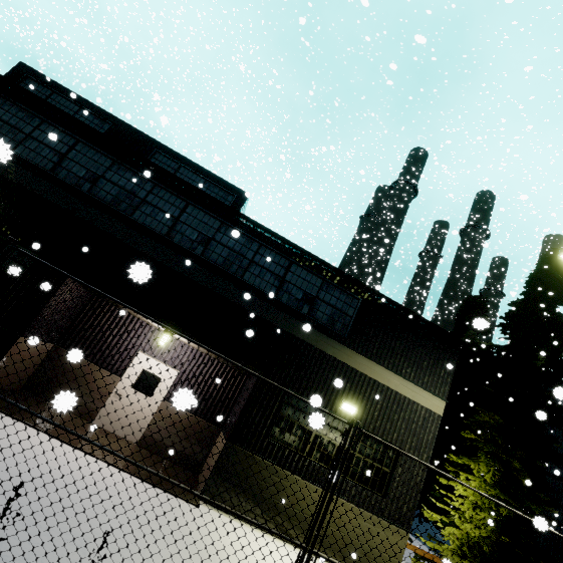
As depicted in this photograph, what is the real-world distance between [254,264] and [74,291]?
5.47 meters

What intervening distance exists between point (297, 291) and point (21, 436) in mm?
7723

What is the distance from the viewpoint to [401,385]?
10.3 m

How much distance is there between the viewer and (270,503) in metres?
8.51

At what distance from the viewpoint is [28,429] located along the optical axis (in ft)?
23.8

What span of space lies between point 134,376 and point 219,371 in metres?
2.71

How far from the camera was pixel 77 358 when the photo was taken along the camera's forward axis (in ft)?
11.9

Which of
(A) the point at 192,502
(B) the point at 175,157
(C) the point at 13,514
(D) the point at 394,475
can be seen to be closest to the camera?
(C) the point at 13,514

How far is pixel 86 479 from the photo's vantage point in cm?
632

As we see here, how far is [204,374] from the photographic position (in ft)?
35.8

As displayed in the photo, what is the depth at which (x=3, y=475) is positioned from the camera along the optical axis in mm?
5080

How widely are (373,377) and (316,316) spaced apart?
266cm

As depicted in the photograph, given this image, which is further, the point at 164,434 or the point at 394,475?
the point at 164,434

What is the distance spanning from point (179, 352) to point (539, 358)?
48.4ft

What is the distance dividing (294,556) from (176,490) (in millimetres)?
3347

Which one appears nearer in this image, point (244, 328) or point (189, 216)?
point (244, 328)

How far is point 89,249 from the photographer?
930 centimetres

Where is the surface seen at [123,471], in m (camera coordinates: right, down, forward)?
(-3.76, 4.53, 7.56)

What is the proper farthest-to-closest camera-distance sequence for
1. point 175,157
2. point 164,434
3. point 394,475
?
point 175,157
point 164,434
point 394,475

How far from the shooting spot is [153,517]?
616 cm

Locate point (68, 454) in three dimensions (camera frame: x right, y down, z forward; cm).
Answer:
(-470, 381, 701)

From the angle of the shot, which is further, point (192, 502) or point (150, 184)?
point (150, 184)

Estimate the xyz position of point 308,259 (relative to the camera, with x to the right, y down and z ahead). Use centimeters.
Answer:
(90, -73, 1083)
